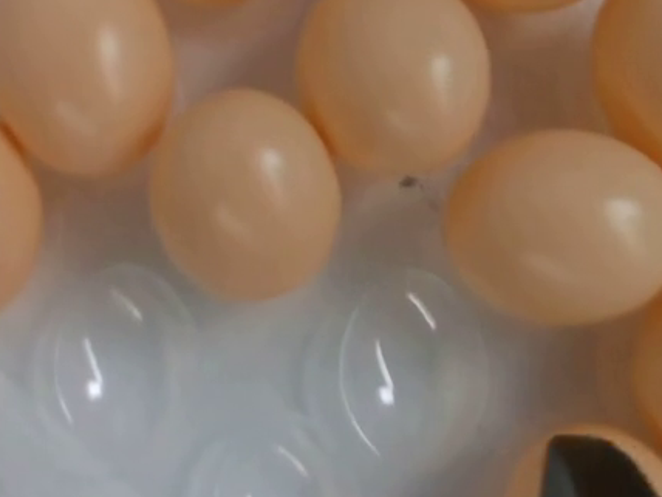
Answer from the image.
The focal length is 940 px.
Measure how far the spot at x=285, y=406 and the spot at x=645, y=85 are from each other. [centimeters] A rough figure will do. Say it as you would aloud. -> Eleven centimetres
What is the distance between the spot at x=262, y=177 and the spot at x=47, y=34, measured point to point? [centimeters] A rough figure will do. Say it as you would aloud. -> Five centimetres
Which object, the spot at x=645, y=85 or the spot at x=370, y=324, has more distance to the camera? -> The spot at x=370, y=324
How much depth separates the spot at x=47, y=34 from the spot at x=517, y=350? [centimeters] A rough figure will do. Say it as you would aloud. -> Four centimetres
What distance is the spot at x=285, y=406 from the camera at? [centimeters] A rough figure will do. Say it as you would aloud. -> Twenty-four centimetres
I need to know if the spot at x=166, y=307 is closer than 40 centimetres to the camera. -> Yes
